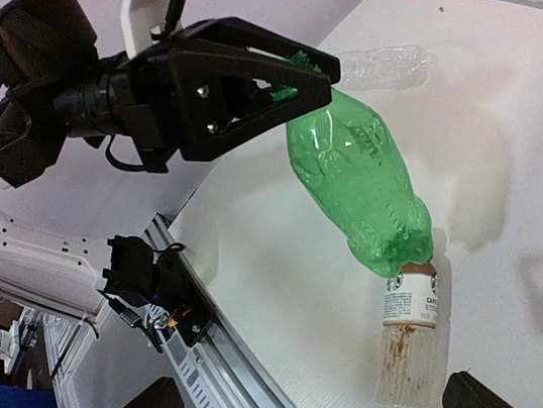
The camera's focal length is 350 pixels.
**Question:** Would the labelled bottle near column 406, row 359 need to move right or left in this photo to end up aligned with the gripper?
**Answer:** left

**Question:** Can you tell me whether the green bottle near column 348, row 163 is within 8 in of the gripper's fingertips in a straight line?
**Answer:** yes

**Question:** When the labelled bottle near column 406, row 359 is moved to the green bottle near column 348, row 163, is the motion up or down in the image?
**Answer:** up

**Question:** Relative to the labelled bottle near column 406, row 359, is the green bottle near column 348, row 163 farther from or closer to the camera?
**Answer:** closer

